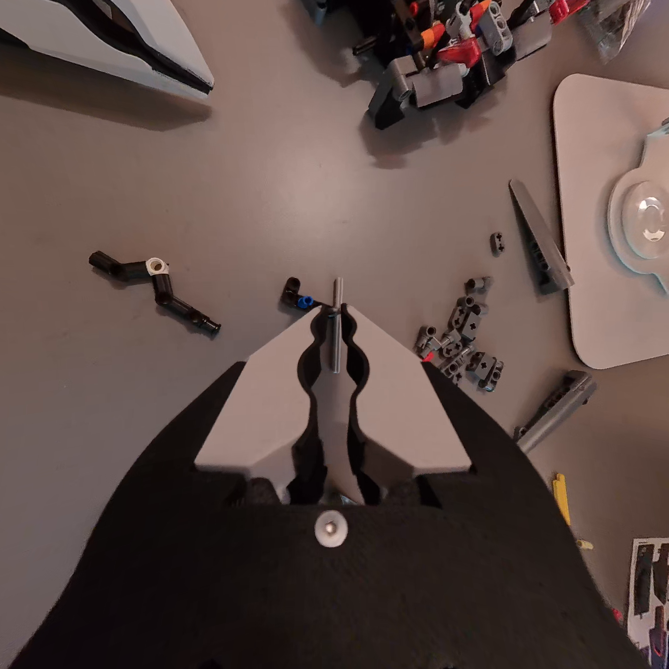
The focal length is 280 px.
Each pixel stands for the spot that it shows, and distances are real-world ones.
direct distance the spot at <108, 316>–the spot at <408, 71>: 19 cm
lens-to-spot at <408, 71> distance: 14 cm
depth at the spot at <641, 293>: 24 cm
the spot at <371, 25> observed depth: 16 cm
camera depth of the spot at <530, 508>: 6 cm
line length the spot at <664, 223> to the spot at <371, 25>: 27 cm
